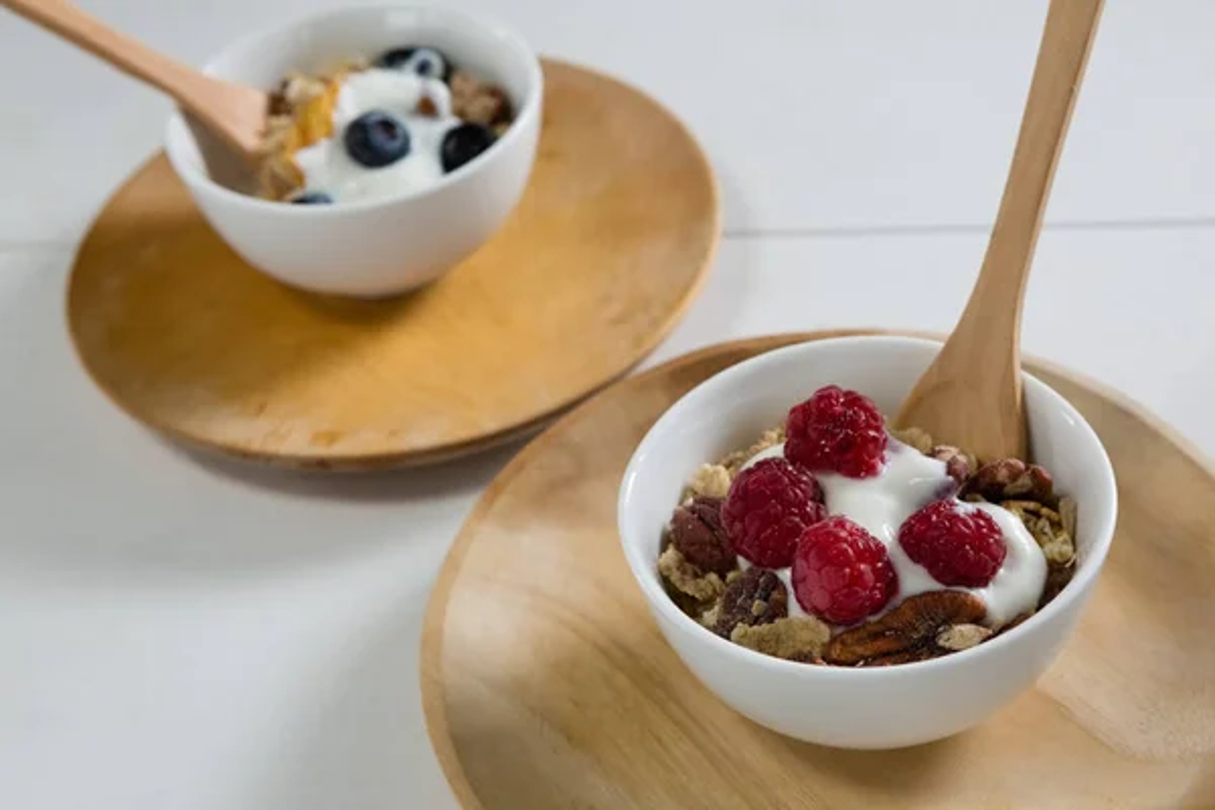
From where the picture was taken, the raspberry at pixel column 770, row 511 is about 53.7 cm away.
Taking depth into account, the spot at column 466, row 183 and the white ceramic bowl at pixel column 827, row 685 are 22.8 cm apart.
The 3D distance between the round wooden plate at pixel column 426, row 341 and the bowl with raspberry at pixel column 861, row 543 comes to 21.2 cm.
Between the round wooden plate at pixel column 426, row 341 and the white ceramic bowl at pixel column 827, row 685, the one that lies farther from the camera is the round wooden plate.
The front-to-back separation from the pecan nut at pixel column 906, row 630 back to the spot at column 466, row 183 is 14.1 cm.
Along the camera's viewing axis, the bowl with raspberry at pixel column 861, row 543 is 52.4 cm out.
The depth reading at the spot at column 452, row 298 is 71.0 cm.
